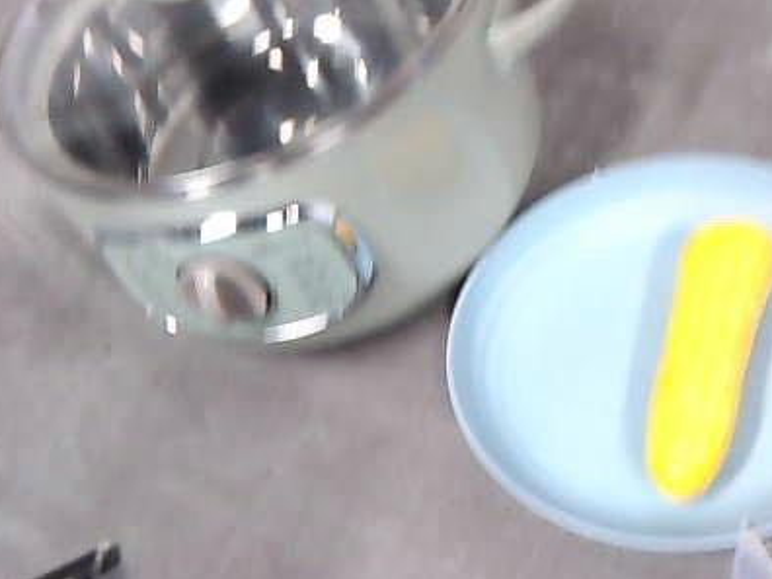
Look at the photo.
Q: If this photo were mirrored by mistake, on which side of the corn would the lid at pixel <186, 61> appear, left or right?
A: right
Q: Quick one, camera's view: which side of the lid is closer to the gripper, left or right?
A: right
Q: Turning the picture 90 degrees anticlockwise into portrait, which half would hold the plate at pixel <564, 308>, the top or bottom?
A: top
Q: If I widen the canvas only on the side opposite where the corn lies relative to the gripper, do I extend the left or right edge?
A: left
